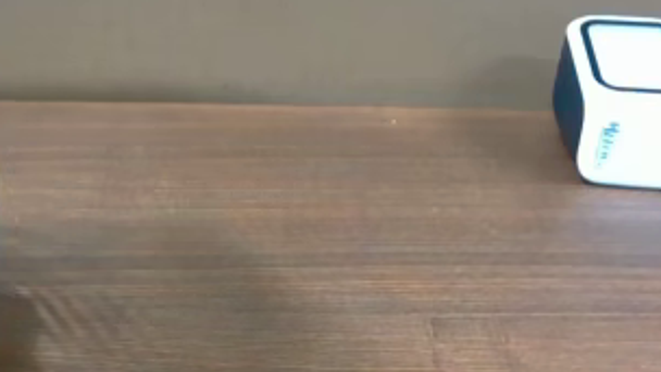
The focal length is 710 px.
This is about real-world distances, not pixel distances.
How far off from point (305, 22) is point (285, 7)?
2.2 centimetres

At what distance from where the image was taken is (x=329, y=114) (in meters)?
0.614

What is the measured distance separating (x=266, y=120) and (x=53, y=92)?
8.06 inches

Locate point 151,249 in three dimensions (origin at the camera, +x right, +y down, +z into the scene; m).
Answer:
(-0.111, 0.039, 0.424)

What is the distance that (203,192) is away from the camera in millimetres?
489

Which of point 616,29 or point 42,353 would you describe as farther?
point 616,29

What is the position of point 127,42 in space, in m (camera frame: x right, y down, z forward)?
(-0.180, -0.127, 0.607)

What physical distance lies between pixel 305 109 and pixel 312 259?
22.2 cm

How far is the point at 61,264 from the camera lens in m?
0.404

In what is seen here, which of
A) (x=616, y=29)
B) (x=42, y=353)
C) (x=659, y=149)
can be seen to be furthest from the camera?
(x=616, y=29)

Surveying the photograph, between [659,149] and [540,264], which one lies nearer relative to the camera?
[540,264]

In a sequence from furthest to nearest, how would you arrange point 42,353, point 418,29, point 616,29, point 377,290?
point 418,29
point 616,29
point 377,290
point 42,353

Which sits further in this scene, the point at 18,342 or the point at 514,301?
the point at 514,301

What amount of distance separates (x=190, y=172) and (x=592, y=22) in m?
0.326

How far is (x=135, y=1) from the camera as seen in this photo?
0.590 metres

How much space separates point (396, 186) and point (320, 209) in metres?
0.064

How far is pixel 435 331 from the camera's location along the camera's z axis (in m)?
0.383

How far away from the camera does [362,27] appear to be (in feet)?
2.022

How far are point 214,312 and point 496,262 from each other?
17.4 cm

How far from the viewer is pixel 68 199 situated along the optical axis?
0.468m

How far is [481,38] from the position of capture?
630 mm

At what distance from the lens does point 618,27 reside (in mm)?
566

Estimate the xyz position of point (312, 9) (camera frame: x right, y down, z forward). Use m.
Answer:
(-0.017, -0.150, 0.607)
